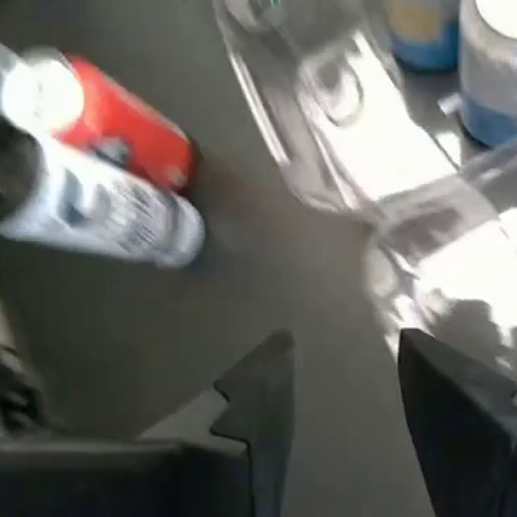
the red soda can at [65, 101] horizontal offset from tool tip: left: 15.4 cm
the red soda can at [65, 101] up/down from approach axis (gripper frame): up: 4.9 cm
